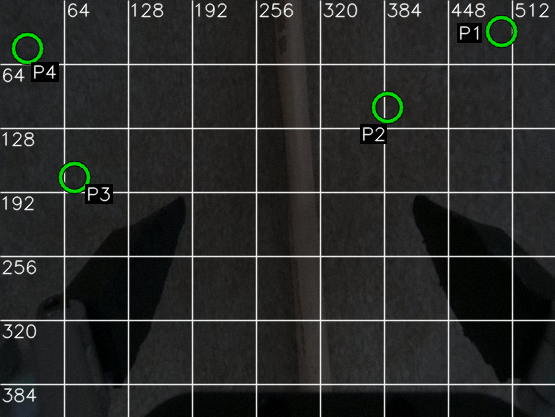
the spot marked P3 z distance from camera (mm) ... 143
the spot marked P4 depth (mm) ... 139
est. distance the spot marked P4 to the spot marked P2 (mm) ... 180
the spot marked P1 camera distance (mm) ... 138
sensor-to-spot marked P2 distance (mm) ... 141
